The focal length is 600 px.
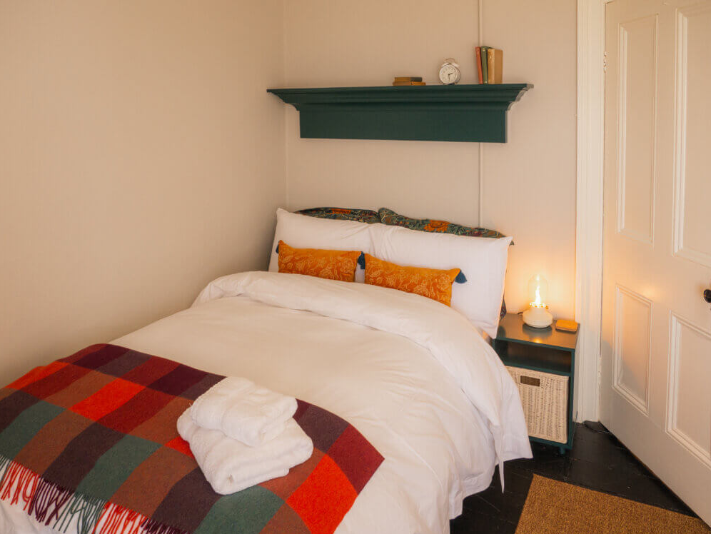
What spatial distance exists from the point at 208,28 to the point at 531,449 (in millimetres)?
2566

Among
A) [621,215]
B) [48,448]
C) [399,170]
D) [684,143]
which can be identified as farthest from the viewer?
[399,170]

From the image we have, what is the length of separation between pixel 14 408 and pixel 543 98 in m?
2.53

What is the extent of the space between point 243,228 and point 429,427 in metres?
1.84

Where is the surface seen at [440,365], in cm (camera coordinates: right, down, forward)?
(32, 38, 227)

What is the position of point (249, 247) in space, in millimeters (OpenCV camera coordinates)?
(-612, -113, 3440)

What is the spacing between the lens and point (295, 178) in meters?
3.62

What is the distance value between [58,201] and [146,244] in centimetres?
49

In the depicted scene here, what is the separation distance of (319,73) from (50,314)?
1948mm

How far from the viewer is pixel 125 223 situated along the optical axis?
2.66 m

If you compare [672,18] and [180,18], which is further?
[180,18]

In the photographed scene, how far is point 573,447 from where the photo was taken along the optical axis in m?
2.80

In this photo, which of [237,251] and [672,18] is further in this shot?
[237,251]

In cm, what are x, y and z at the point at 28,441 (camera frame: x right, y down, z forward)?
(-96, 51, 175)

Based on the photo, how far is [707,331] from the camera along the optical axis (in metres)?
2.13

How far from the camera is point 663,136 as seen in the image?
2.32 m

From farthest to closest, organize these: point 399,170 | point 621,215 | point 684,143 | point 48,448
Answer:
point 399,170
point 621,215
point 684,143
point 48,448

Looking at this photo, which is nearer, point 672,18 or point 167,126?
point 672,18

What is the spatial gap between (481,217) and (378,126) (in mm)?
732

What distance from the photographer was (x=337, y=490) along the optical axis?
1.54 metres

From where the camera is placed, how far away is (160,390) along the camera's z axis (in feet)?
6.42

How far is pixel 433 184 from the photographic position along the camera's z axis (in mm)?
3184

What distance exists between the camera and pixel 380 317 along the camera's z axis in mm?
2416
